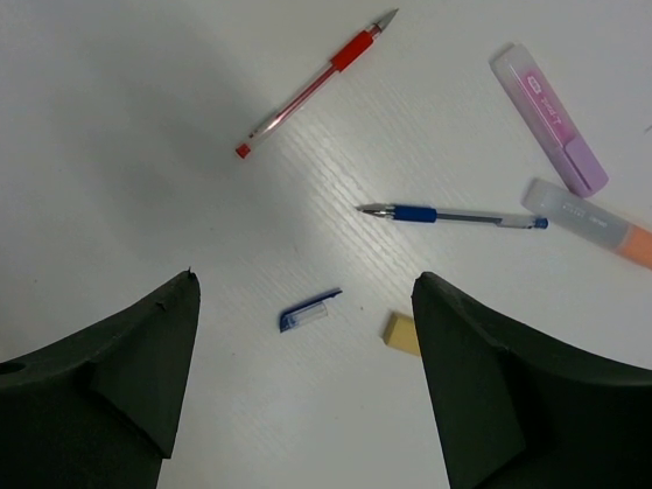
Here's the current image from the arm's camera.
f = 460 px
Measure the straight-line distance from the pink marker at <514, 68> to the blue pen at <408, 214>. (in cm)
12.0
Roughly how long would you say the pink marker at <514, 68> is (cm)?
11.6
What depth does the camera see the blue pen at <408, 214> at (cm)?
31.3
